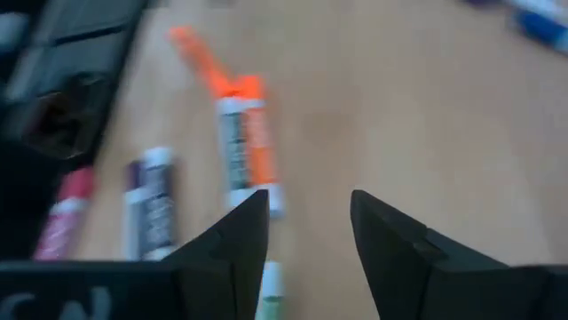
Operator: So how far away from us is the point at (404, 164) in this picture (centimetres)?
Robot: Roughly 19.1 centimetres.
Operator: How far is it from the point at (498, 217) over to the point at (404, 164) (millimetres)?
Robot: approx 59 millimetres
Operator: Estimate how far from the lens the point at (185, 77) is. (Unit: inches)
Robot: Roughly 10.9 inches.
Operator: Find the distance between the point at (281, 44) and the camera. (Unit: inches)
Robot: I'd say 10.4 inches.
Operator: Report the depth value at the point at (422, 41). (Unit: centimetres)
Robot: Approximately 22.6 centimetres.
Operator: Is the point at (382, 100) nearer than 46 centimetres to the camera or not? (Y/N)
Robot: Y
